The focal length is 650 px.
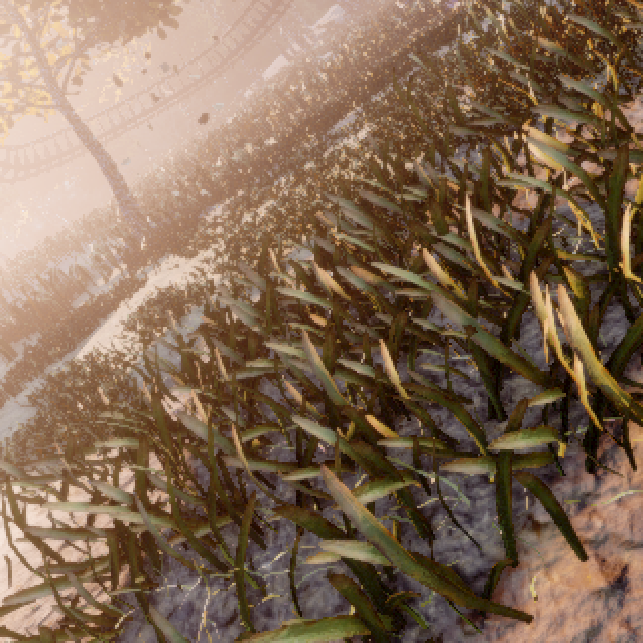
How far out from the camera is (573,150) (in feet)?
14.9

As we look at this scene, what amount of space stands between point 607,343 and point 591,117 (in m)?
2.38

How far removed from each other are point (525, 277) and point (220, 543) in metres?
2.24

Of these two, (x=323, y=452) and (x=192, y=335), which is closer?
(x=323, y=452)

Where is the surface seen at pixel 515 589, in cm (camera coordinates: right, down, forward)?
(72, 98, 239)

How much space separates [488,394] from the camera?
315 centimetres

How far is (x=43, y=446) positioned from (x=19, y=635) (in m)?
4.69

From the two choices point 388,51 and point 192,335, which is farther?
point 388,51

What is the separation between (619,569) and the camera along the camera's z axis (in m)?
2.16

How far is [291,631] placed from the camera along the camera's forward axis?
220 cm

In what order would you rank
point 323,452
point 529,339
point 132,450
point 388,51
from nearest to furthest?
1. point 529,339
2. point 323,452
3. point 132,450
4. point 388,51

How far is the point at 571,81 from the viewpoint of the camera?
473 cm

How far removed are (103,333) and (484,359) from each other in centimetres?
1154

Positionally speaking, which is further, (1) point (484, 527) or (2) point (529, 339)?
(2) point (529, 339)

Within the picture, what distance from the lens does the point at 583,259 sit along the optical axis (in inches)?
147

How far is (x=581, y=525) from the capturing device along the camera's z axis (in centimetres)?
240

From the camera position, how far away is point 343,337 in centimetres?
458

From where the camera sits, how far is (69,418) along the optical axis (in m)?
9.01

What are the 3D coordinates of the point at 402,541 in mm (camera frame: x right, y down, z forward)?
(386, 1000, 3017)

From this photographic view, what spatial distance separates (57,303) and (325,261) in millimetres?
13120

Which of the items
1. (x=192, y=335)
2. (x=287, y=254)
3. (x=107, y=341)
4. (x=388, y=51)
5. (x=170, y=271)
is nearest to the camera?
(x=192, y=335)

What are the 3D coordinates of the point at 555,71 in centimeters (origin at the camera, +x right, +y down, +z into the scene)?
(281, -300, 732)

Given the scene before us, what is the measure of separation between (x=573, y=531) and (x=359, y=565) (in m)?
0.81
